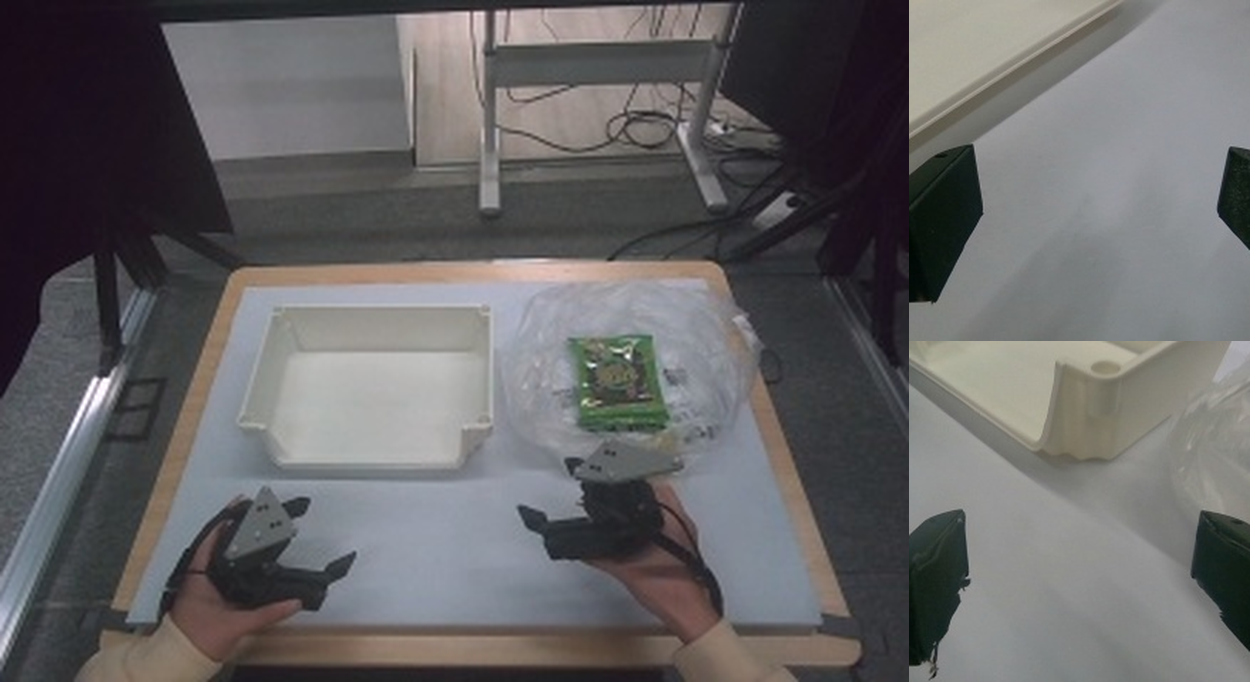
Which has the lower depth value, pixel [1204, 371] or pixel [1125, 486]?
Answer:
pixel [1125, 486]
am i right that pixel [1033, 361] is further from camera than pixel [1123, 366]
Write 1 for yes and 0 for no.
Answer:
1
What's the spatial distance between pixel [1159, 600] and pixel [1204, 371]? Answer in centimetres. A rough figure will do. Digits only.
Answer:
19
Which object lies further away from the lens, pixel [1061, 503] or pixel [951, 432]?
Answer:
pixel [951, 432]
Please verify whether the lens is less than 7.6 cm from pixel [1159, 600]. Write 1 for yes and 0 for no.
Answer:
0
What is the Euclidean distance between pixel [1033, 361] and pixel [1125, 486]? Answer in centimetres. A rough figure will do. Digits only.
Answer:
19
